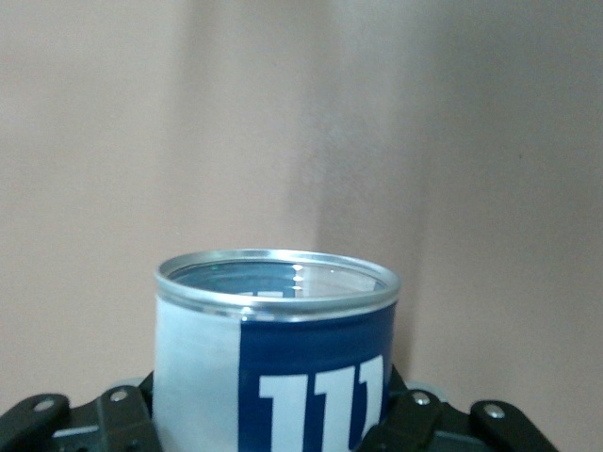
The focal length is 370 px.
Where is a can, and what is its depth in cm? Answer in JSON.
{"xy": [273, 338], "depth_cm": 9.7}
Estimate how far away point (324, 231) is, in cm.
28.0
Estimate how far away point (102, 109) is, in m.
0.321
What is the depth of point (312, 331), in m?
0.099
